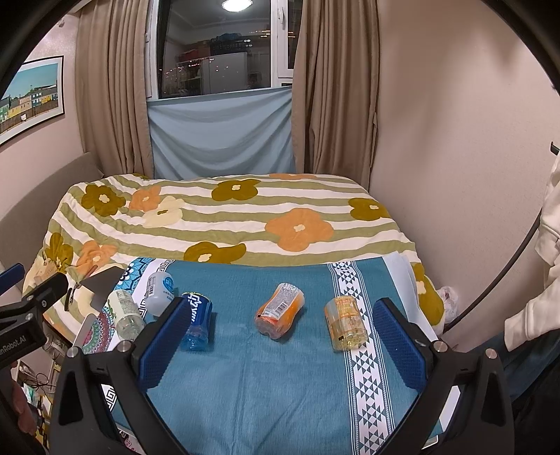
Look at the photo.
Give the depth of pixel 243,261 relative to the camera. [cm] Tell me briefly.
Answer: It's about 75.5 cm away.
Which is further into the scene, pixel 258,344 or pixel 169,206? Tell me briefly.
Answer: It would be pixel 169,206.
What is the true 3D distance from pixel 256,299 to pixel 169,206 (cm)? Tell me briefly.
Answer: Straight line: 88.7 cm.
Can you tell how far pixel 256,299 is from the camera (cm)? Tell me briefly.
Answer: I'd estimate 41.6 cm.
